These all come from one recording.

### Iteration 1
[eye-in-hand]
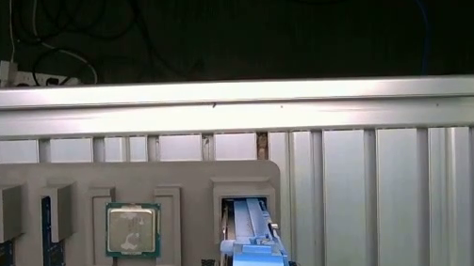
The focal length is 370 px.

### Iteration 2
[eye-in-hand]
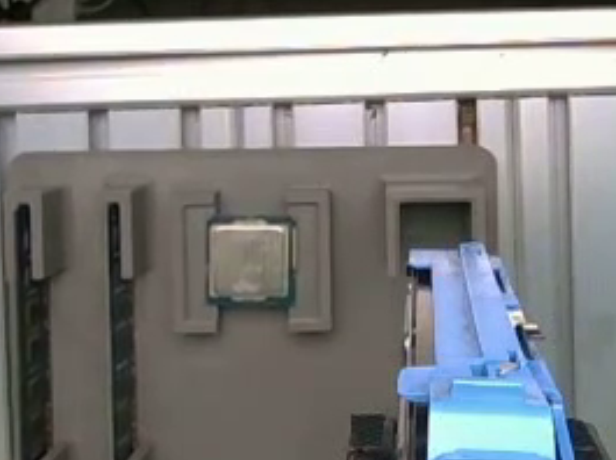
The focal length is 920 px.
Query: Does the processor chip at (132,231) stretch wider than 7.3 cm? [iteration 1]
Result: No
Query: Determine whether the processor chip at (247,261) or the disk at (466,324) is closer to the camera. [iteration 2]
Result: The disk
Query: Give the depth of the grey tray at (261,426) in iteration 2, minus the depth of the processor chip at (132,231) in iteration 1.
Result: 13.8 cm
